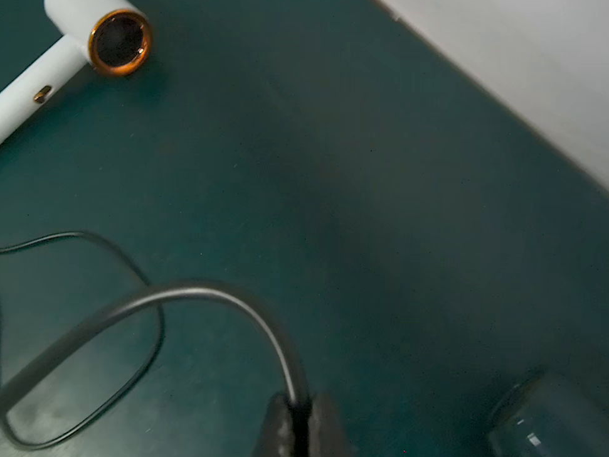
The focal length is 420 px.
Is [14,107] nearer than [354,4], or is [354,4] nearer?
[14,107]

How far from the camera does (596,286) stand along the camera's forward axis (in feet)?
1.26

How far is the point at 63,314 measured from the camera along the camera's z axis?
1.300 feet

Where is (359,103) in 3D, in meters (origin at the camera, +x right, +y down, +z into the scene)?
(0.062, -0.132, 0.460)

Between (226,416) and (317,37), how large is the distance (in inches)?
15.38

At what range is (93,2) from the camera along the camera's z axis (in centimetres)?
42.7

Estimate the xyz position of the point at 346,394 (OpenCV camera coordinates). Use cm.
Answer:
(3.4, 12.4, 36.4)

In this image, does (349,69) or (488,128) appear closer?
(488,128)

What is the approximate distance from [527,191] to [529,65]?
11.8cm

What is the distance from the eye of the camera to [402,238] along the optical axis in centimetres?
40.7

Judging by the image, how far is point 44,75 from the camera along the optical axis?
0.45m

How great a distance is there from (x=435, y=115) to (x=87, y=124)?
15.35 inches

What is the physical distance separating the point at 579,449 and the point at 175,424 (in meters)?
0.29

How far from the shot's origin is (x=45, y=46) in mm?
512

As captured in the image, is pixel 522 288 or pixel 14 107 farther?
pixel 14 107

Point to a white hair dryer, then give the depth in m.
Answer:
[75, 25], 0.431 m

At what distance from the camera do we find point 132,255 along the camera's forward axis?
0.41 meters

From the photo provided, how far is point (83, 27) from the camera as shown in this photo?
425 mm
